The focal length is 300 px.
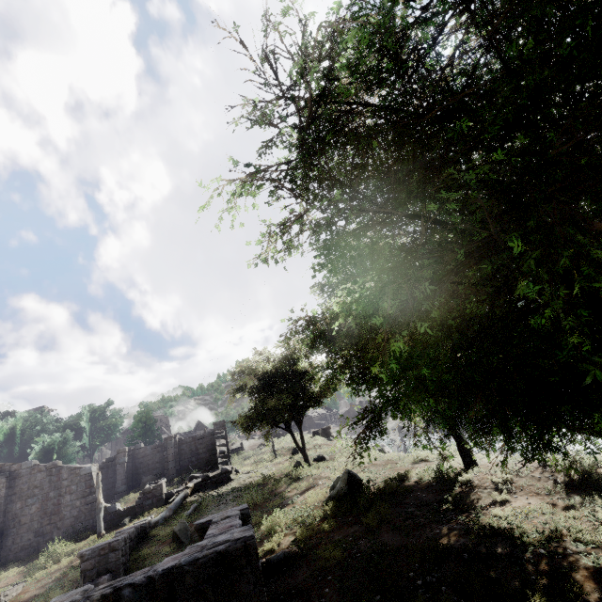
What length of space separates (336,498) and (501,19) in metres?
14.8

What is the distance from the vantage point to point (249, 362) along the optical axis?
22.5 metres

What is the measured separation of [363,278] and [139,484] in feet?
110

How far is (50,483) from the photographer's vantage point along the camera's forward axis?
20547 millimetres

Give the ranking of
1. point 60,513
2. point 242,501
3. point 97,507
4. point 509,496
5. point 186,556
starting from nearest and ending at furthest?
point 186,556 → point 509,496 → point 242,501 → point 97,507 → point 60,513

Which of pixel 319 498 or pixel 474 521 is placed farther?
pixel 319 498

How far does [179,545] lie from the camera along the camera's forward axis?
13.9 m

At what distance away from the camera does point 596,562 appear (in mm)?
5848

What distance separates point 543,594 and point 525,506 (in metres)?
4.63

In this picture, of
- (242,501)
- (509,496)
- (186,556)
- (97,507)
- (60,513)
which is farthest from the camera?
(60,513)

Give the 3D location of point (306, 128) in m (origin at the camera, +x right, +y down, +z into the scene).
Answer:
(0.05, -1.55, 2.71)

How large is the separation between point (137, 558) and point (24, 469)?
44.7ft

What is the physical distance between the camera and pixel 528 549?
6.64 metres

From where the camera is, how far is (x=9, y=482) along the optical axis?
20.2 meters

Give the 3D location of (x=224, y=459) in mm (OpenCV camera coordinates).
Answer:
(-6335, 13098, 24875)

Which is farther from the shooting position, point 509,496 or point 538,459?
point 509,496

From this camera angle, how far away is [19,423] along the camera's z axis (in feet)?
172

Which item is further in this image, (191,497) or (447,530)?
(191,497)

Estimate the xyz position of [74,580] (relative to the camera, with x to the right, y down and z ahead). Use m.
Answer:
(-9.83, 12.17, 13.09)

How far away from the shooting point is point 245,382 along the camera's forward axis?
21125mm

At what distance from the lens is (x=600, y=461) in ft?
31.2

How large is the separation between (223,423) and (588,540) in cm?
3099

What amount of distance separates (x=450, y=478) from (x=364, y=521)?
4203mm
